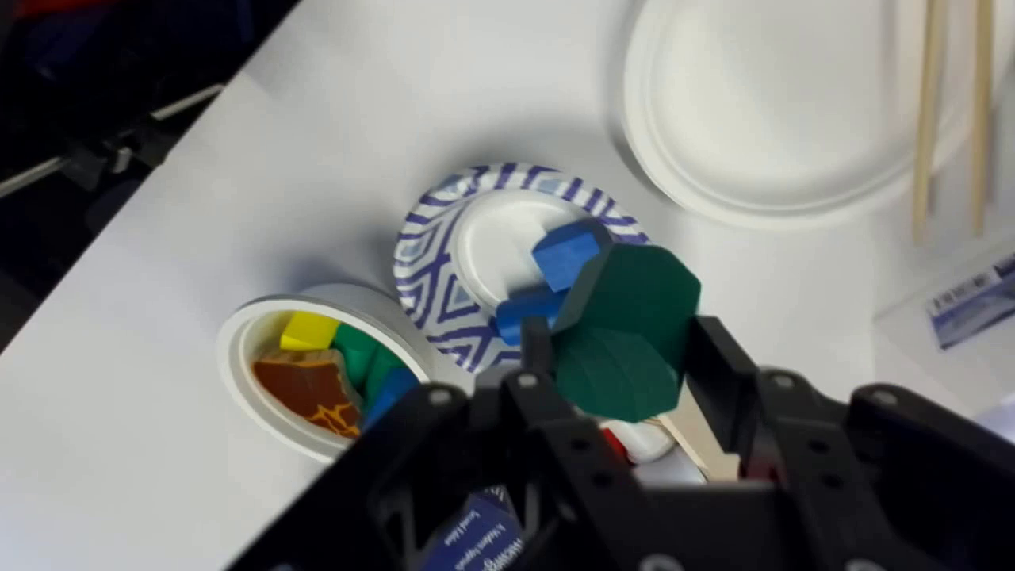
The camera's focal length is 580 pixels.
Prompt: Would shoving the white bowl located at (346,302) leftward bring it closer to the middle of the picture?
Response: No.

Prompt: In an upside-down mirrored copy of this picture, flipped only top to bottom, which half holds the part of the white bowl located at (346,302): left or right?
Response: Left.

